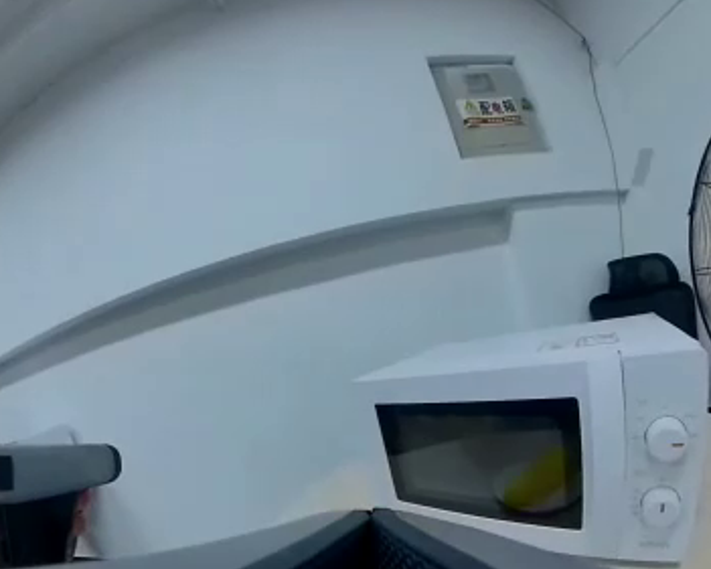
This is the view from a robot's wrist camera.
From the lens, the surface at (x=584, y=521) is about 0.2 m away.
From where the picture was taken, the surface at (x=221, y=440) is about 1.3 m away.
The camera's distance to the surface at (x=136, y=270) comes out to 1.3 m.
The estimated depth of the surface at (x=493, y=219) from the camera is 1.4 m.
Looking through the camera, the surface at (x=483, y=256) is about 1.3 m away.
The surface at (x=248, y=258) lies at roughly 1.3 m from the camera.
